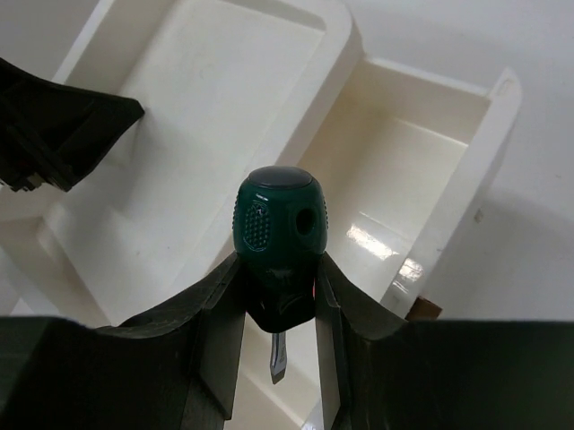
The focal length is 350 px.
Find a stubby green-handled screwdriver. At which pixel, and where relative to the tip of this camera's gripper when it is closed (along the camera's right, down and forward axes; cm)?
[278,231], offset (0.0, -1.3, -3.2)

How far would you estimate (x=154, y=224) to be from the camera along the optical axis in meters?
0.24

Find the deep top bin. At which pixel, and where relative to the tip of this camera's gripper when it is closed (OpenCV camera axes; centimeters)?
[202,116], offset (-5.8, -8.5, 9.2)

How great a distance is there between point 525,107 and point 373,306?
0.40 m

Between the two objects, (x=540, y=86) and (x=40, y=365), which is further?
(x=540, y=86)

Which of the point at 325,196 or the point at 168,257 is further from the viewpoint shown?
the point at 325,196

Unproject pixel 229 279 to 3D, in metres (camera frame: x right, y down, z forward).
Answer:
(-0.020, 0.020, 0.106)

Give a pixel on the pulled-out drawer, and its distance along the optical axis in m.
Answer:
(404, 178), 0.253 m

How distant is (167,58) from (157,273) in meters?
0.17

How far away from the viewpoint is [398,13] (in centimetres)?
47.4

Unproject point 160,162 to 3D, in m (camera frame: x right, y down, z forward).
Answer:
(-0.096, -0.035, 0.249)

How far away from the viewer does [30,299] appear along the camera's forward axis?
23.8 cm

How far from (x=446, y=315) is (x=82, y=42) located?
40.5 cm

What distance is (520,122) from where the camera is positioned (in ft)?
1.23

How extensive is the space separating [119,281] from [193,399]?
196mm

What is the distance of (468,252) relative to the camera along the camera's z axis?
36.7 centimetres

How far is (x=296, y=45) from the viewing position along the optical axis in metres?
0.22

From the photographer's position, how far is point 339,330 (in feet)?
0.23

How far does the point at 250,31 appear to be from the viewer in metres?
0.24

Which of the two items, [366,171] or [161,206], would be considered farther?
[366,171]
